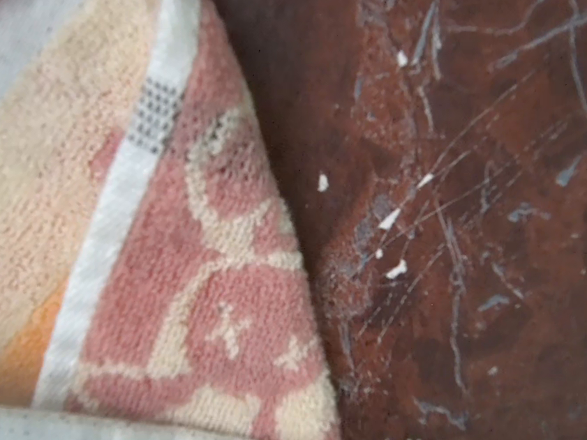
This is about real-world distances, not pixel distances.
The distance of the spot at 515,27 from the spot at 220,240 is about 78 millimetres.
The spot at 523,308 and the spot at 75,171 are 106 millimetres apart.
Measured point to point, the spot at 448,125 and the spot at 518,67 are 20 millimetres apart.
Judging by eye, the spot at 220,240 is 95 millimetres from the camera.
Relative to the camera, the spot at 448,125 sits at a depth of 107 millimetres.
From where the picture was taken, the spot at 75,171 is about 100 millimetres away.
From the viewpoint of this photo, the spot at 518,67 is 107 millimetres away.
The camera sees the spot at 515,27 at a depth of 106 millimetres.
